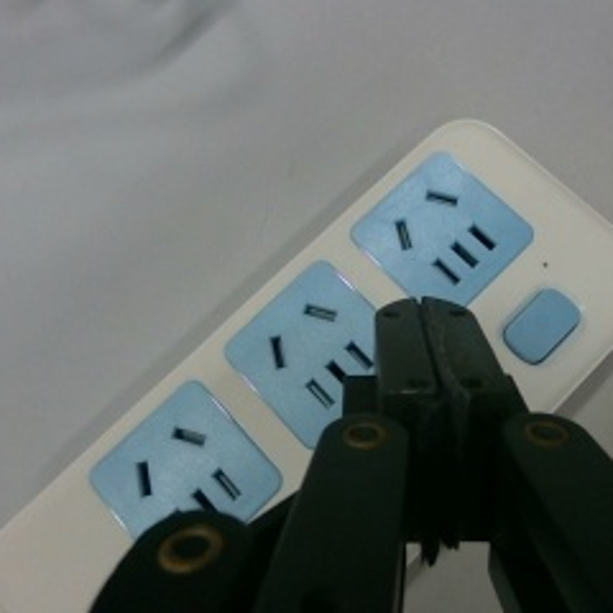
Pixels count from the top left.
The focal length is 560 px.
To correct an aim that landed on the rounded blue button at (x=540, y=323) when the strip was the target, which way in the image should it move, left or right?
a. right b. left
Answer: b
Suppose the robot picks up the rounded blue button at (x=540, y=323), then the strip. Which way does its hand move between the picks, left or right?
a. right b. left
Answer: b
